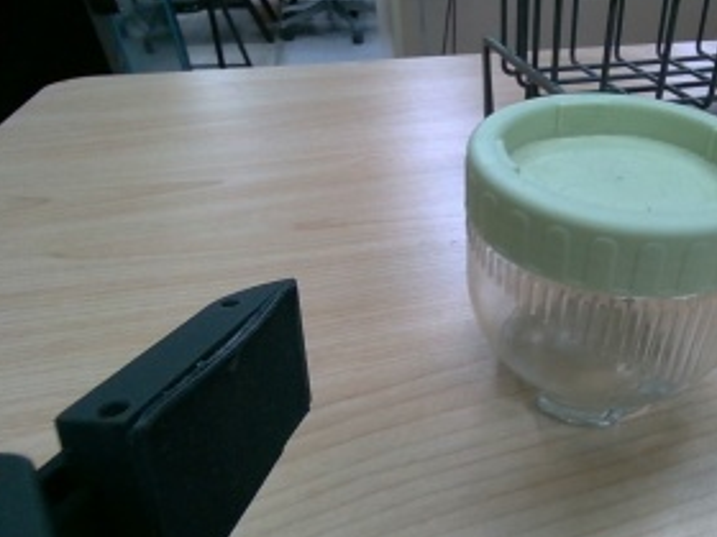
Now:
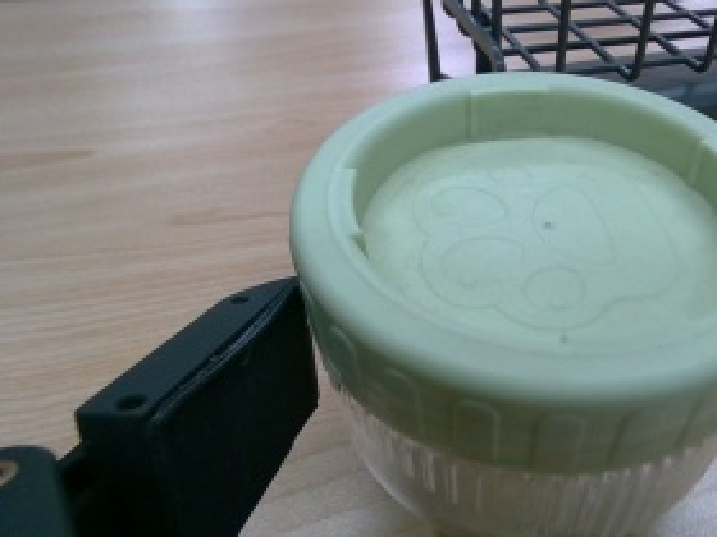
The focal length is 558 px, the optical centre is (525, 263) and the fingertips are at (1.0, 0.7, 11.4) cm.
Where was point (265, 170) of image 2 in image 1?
[360, 192]
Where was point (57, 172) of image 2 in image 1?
[196, 195]
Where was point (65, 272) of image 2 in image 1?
[220, 261]
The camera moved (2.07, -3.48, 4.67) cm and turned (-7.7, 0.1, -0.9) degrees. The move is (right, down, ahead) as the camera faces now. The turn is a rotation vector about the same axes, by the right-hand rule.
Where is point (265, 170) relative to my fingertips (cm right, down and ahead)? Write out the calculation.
In image 1: (360, 192)
Lens distortion: small
Without the rotation = (360, 192) rotated by (7.7, -0.1, 0.9) degrees = (356, 111)
Disparity in x = 356 - 265 = 91 px
Pixels from centre = 356 - 525 = -169 px
Depth = (focal length × move right - pixels from centre × move ahead) / disparity = (558 × 2.07 - (-169) × 4.67) / 91 = (1155.06 - (-789.23)) / 91 = 1944.29 / 91 = 21.4 cm
Right of the camera = (x - centre x) × depth / focal length = (265 - 525) × 21.4 / 558 = -10.0 cm
Down from the camera = (y - centre y) × depth / focal length = (170 - 263) × 21.4 / 558 = -3.6 cm
From the fingertips = (right, down, depth) - fingertips = (-10.0, -3.6, 21.4) - (1.0, 0.7, 11.4) = (-11.0, -4.3, 10.0) cm
If I closed now, would that point be between the fingertips? no
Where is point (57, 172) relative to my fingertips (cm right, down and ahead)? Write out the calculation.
In image 1: (196, 195)
Lens distortion: small
Without the rotation = (196, 195) rotated by (7.7, -0.1, 0.9) degrees = (188, 112)
Disparity in x = 188 - 57 = 131 px
Pixels from centre = 188 - 525 = -337 px
Depth = (focal length × move right - pixels from centre × move ahead) / disparity = (558 × 2.07 - (-337) × 4.67) / 131 = (1155.06 - (-1573.79)) / 131 = 2728.85 / 131 = 20.8 cm
Right of the camera ≈ -17.7 cm
Down from the camera ≈ -3.4 cm
From the fingertips = (right, down, depth) - fingertips = (-17.7, -3.4, 20.8) - (1.0, 0.7, 11.4) = (-18.7, -4.1, 9.4) cm
If I closed now, would that point be between the fingertips? no
